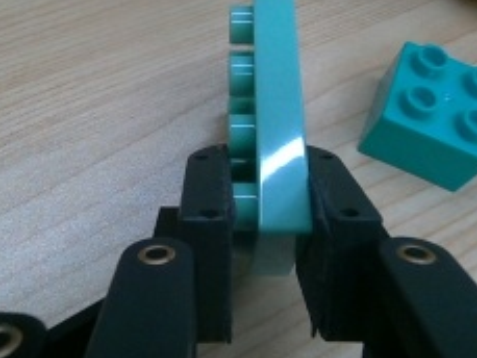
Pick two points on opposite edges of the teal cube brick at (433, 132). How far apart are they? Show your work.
Physical size ≈ 3.6 cm
Edge pixels: (417, 173), (462, 61)
Size in pixels = √((462 − 417)² + (173 − 61)²) = 121 px
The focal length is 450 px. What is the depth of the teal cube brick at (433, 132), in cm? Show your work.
Depth = focal length × physical size / size in pixels = 450 × 3.6 / 121 = 13.4 cm
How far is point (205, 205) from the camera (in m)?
0.08
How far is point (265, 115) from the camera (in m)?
0.08
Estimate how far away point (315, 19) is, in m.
0.16
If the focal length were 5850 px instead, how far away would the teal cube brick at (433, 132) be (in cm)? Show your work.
Depth = focal length × physical size / size in pixels = 5850 × 3.6 / 121 = 174.0 cm
